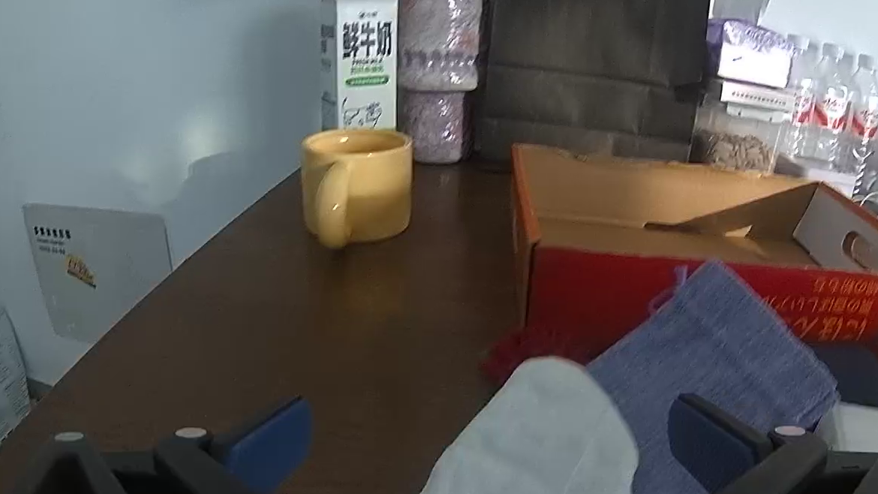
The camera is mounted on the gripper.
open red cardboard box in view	Yes.
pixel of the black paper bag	<600, 38>
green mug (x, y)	No green mug visible.
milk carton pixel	<360, 53>
